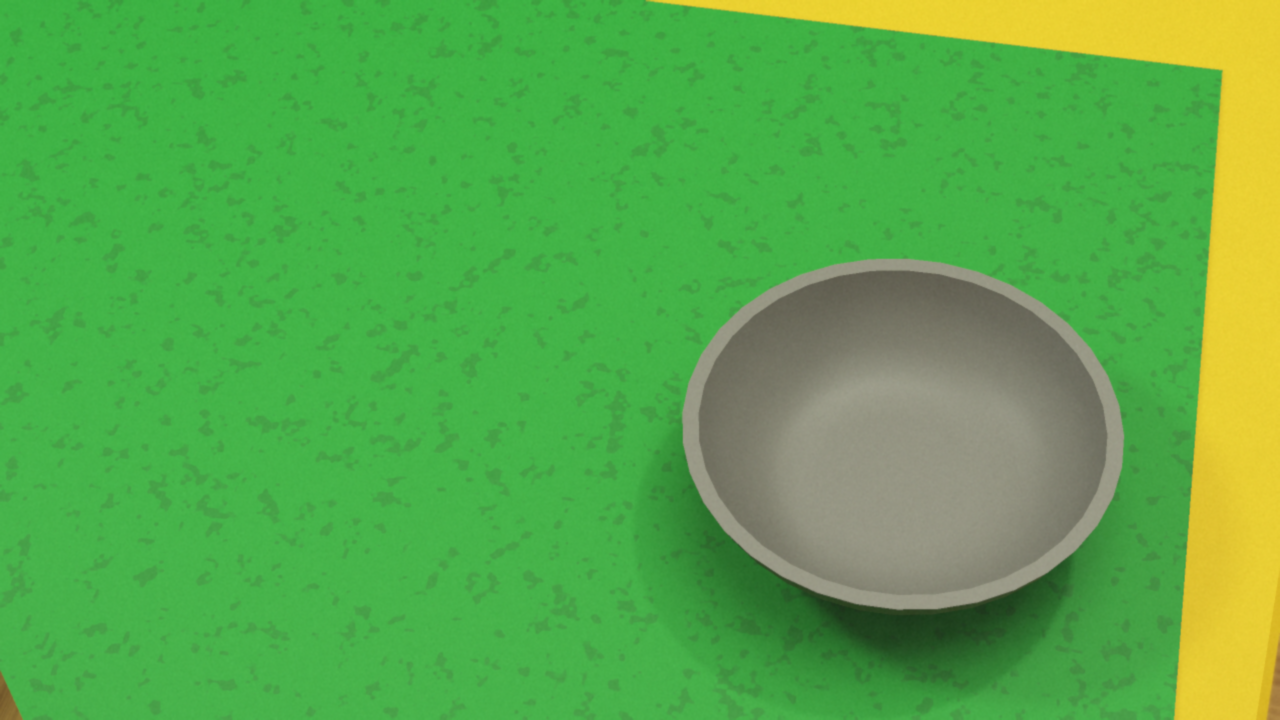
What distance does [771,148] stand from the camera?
1.682 feet

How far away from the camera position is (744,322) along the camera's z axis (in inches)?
17.85

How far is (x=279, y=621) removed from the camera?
440mm

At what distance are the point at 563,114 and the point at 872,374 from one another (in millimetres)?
101

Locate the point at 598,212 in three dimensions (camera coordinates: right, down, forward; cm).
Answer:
(-0.9, -3.2, 50.2)

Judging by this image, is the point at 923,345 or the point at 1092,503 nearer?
the point at 1092,503

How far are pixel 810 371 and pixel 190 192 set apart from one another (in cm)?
14.4

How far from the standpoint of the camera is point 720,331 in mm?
452

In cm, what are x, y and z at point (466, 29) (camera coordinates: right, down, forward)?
(-4.0, -7.6, 53.9)

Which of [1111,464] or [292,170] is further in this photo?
[292,170]

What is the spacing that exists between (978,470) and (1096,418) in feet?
0.085

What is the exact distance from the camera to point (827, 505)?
448 mm

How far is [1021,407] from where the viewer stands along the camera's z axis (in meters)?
0.456

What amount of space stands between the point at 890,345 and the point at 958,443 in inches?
0.97

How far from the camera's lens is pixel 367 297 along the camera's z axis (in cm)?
48.9

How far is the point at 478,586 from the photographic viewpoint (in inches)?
17.45
